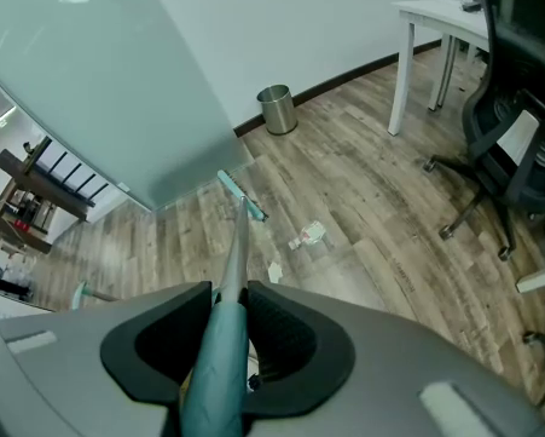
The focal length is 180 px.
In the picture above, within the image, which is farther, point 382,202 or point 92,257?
point 92,257

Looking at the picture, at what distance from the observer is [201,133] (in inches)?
35.34

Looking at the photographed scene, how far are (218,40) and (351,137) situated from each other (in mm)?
1014

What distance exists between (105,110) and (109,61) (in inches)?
10.08

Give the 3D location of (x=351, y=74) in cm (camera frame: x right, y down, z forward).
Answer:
(75.1, -120.7, 129.8)

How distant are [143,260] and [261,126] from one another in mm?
1372

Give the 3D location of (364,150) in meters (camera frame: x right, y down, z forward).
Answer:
(0.568, -0.389, 1.040)

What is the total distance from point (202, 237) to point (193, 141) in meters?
0.583

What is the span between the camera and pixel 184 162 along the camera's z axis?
100.9 centimetres

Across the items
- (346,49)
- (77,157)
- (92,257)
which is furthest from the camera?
(92,257)

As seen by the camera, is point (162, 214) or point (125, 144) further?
point (162, 214)

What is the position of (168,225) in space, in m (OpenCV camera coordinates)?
(-0.726, 0.067, 1.155)

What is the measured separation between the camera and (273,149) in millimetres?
1217

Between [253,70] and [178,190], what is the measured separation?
99.0cm

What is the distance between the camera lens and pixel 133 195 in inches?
41.47

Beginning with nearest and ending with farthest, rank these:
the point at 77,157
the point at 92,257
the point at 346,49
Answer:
the point at 77,157 < the point at 346,49 < the point at 92,257

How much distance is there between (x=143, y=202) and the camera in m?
1.146

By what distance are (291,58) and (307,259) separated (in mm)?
1283

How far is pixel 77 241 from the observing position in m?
1.381

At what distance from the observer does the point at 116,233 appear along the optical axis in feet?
4.146

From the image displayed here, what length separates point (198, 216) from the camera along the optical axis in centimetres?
112.4

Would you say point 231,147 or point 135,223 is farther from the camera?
point 135,223

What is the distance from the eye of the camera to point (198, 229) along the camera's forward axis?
3.545 ft
